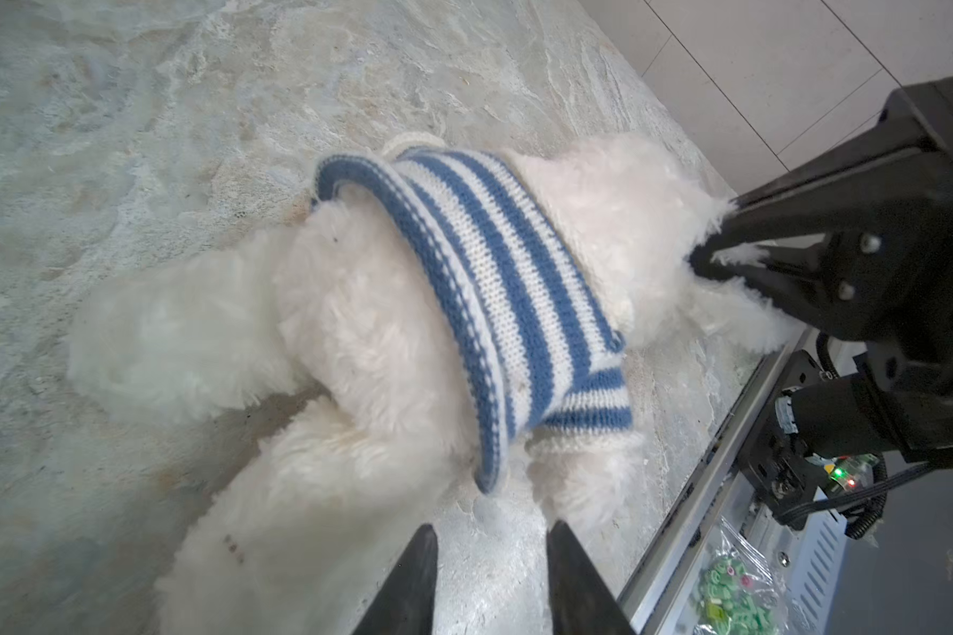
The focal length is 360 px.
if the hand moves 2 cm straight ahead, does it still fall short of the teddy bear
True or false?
true
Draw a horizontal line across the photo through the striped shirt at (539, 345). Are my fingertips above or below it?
below
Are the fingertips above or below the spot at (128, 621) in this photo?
above
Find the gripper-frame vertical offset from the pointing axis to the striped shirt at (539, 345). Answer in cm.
3.6 up
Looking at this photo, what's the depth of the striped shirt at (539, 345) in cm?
11.0
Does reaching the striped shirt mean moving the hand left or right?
right
